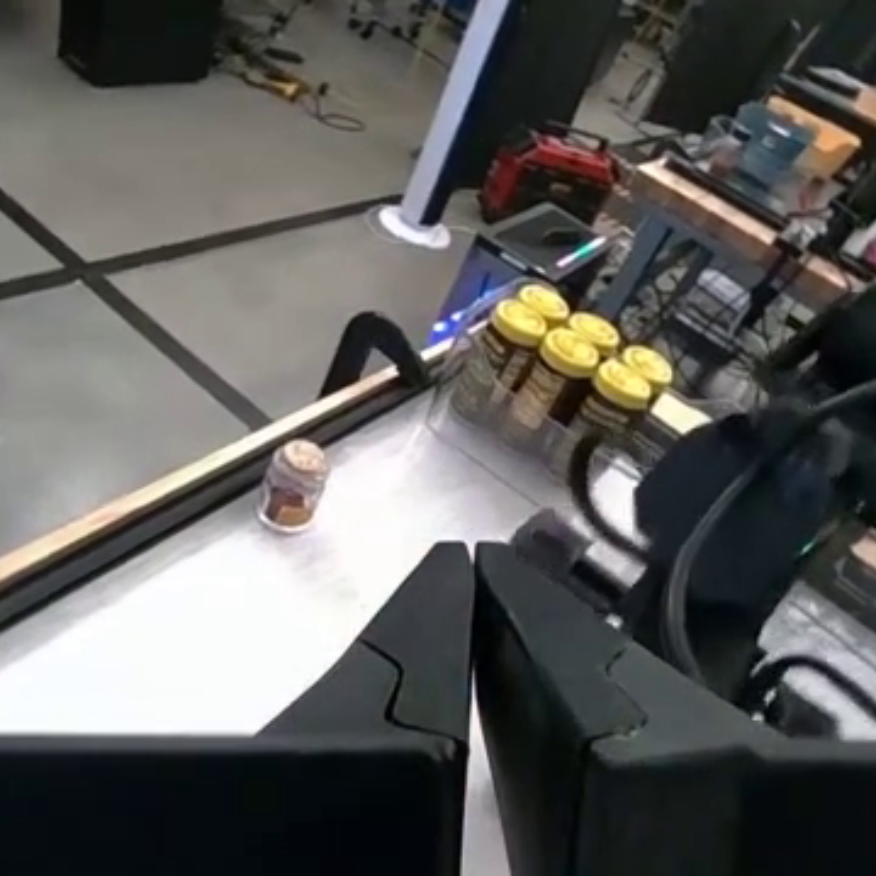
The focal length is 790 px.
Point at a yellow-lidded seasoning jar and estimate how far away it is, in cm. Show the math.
Position in the image: (500, 363)
Endpoints: (471, 417), (526, 306)
Size in pixels = sqrt((526 - 471)^2 + (417 - 306)^2) = 124 px
Real size: about 11.0 cm
Depth = focal length * real size / size in pixels = 790 * 11.0 / 124 = 70.1 cm
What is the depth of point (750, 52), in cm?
401.4
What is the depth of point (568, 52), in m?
3.139
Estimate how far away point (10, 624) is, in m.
0.438
